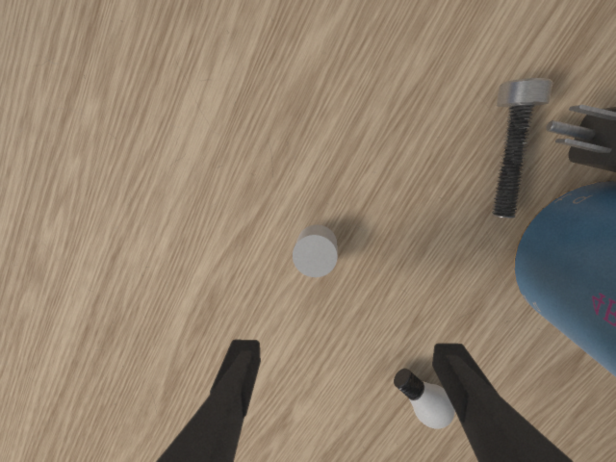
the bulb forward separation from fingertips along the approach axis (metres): 0.046
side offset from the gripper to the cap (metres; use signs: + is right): -0.011
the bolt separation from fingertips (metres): 0.123
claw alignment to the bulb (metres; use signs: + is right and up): 0.048, -0.061
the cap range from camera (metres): 0.151
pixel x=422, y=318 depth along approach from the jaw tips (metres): 0.064
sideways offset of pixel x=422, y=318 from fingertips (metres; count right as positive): 0.048
